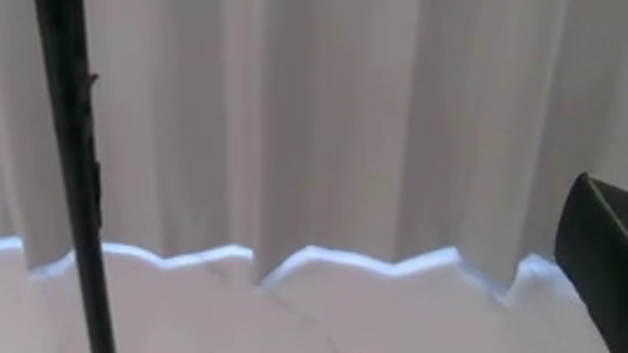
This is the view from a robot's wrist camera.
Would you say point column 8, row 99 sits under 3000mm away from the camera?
Yes.
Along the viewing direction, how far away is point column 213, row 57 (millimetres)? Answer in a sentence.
Point column 213, row 57 sits 1228mm from the camera.
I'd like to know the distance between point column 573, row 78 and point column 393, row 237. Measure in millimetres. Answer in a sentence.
The distance of point column 573, row 78 from point column 393, row 237 is about 387mm.
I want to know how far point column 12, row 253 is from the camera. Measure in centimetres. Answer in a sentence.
From where the picture was taken, point column 12, row 253 is about 135.9cm away.
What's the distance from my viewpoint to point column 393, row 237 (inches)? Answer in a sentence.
The range from the camera to point column 393, row 237 is 54.1in.
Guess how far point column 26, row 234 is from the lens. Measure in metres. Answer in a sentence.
Point column 26, row 234 is at a depth of 1.306m.
